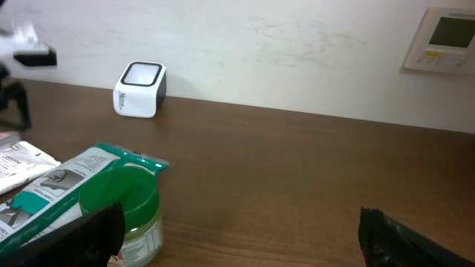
- Tell me how far the end effector's fingertips are from the pale green plastic packet at (48, 196). Reply in plain English.
- The straight-line distance between the gripper tips and the pale green plastic packet at (48, 196) is 11.6 in.
